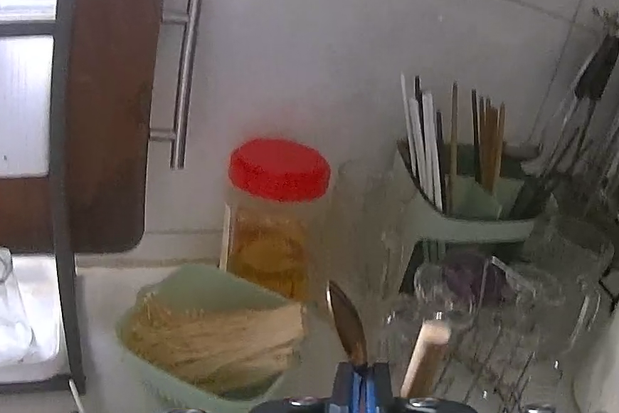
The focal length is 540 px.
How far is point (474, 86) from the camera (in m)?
0.59
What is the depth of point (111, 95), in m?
0.39
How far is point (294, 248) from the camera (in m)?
0.50
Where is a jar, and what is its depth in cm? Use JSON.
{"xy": [279, 181], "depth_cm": 45.6}
